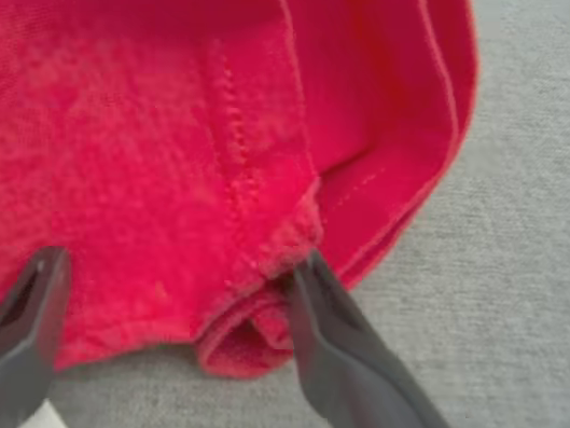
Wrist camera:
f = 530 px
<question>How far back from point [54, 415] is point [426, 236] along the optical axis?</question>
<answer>53 millimetres</answer>
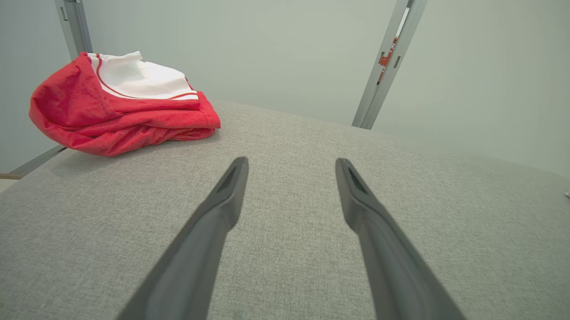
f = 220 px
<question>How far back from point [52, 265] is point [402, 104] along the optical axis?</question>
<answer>559 millimetres</answer>
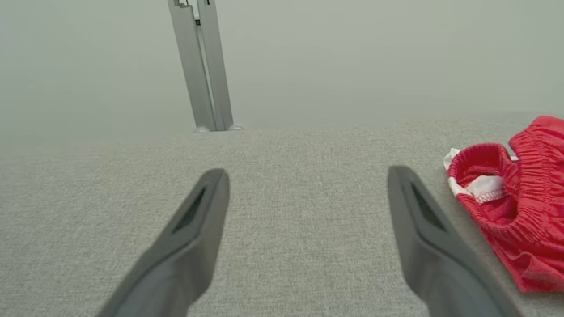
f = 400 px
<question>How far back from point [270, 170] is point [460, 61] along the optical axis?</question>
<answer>329 millimetres</answer>
